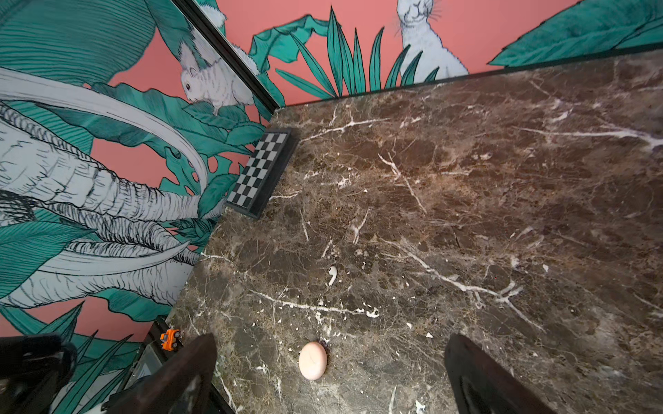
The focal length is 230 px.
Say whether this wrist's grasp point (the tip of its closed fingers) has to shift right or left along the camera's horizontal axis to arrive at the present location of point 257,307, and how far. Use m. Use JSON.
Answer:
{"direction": "left", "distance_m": 0.151}

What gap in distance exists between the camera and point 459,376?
83mm

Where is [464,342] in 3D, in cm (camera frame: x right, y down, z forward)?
(4.8, 4.2, 8.2)

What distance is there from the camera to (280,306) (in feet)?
1.529

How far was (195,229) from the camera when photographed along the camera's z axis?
716 millimetres

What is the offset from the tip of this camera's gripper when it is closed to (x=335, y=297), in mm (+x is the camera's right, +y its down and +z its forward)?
(12, 89, 319)

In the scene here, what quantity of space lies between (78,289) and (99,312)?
73mm

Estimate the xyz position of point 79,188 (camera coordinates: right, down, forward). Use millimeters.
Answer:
(-549, -55, 511)

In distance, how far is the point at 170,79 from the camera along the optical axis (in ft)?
2.009

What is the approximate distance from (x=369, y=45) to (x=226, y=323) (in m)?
0.670

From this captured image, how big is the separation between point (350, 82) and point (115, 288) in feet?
2.585

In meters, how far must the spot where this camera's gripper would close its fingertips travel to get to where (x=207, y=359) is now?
0.045

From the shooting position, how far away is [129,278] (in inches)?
23.80

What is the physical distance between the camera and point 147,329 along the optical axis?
2.153ft

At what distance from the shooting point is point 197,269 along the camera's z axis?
669 mm

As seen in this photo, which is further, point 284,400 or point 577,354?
point 284,400

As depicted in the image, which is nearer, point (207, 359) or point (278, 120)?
point (207, 359)

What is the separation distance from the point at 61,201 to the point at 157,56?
384 mm

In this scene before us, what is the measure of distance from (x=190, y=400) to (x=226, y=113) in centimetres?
80.0

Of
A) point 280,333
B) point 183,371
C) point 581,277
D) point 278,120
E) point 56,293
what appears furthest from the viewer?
point 278,120

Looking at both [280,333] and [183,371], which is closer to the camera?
[183,371]

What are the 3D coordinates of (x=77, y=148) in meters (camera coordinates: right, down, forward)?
(-0.542, -0.135, 0.500)

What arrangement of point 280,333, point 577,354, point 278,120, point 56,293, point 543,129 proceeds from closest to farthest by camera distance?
point 577,354 → point 543,129 → point 280,333 → point 56,293 → point 278,120

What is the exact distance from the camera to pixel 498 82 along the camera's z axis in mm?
421

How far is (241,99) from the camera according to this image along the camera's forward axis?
77.3 cm

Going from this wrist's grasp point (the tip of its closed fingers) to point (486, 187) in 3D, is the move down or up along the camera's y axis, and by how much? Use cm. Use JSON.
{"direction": "up", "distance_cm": 8.9}

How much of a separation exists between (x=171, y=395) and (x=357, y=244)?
0.380 m
